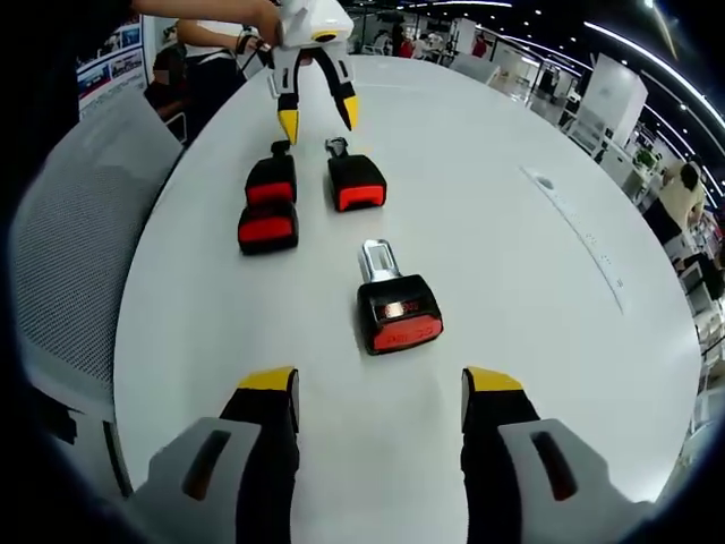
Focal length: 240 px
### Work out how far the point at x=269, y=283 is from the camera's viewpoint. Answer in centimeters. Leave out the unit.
17.6

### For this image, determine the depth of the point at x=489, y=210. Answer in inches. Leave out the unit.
9.8

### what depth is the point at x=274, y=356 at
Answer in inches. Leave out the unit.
5.7

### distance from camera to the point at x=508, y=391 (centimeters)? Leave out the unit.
7.5

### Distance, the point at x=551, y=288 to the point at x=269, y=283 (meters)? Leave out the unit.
0.264

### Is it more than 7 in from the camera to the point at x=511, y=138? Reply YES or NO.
YES.

